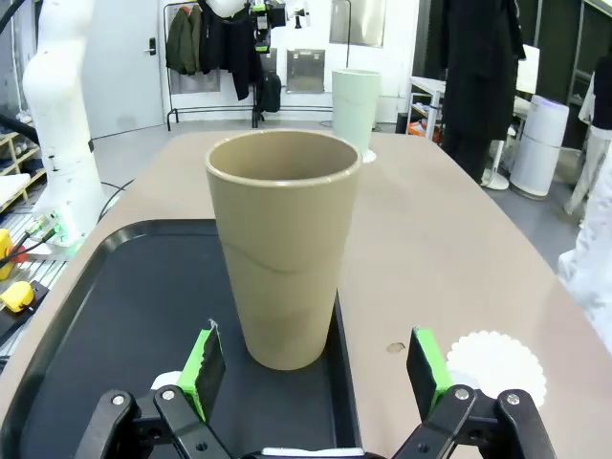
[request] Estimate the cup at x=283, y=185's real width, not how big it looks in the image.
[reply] roughly 7.0 cm
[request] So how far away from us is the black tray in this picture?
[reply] roughly 32.5 cm
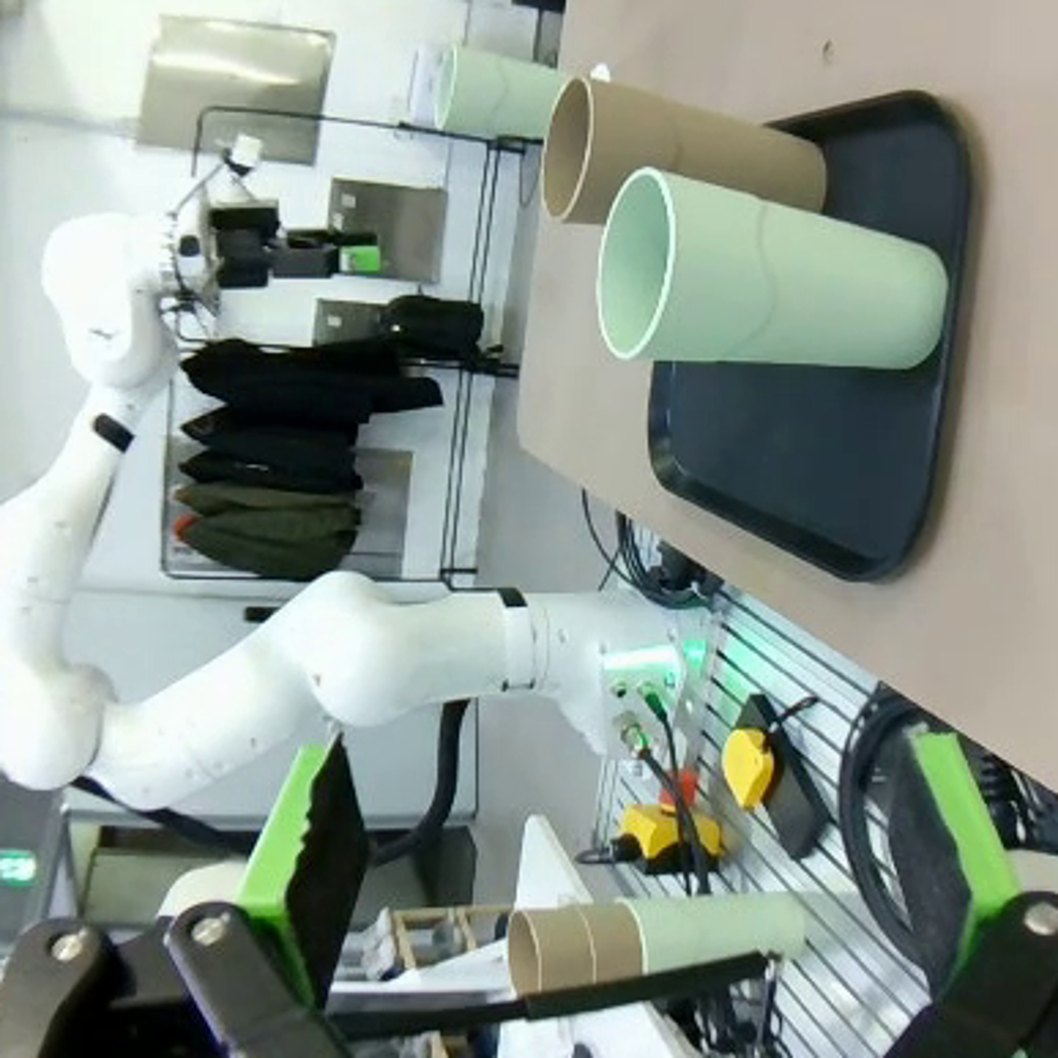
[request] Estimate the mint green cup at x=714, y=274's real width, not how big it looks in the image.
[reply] roughly 7.3 cm
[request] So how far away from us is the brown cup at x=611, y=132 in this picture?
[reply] roughly 50.8 cm
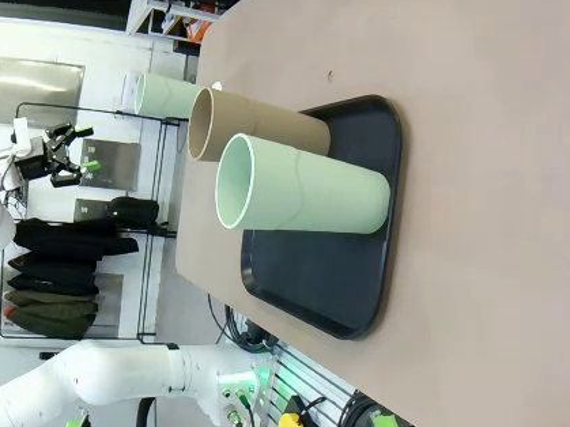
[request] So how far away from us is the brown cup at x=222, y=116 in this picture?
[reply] roughly 50.7 cm
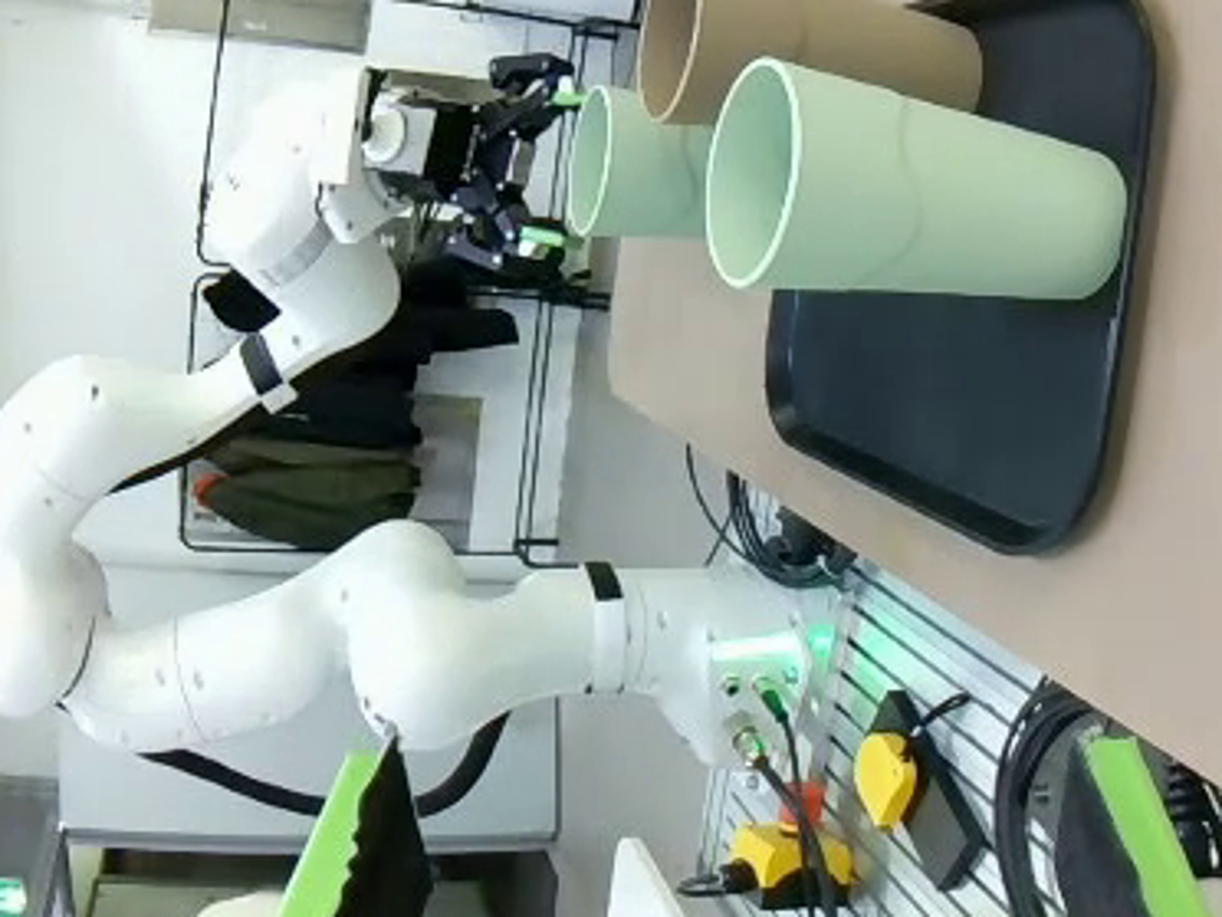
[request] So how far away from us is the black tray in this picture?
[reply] roughly 59.4 cm
